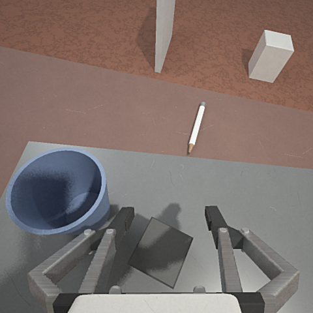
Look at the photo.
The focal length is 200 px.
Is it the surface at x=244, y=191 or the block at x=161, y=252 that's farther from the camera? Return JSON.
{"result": "surface at x=244, y=191"}
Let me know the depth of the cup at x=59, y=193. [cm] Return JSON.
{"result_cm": 20.9}
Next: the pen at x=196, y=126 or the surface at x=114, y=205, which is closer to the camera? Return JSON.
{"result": "surface at x=114, y=205"}
